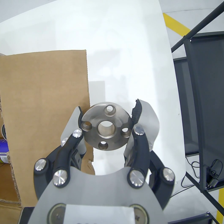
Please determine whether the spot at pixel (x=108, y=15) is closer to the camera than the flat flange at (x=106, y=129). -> nope
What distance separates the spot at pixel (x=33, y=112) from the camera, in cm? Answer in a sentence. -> The z-distance from the camera to the spot at pixel (x=33, y=112) is 12.4 cm.
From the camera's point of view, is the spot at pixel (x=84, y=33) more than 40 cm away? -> nope
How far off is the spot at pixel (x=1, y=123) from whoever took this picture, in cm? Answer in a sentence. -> The z-distance from the camera to the spot at pixel (x=1, y=123) is 26.8 cm.
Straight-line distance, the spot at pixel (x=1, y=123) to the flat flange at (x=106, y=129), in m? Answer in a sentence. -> The distance of the spot at pixel (x=1, y=123) from the flat flange at (x=106, y=129) is about 0.362 m.
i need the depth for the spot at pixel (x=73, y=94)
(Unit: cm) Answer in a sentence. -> The estimated depth of the spot at pixel (x=73, y=94) from the camera is 13.0 cm.
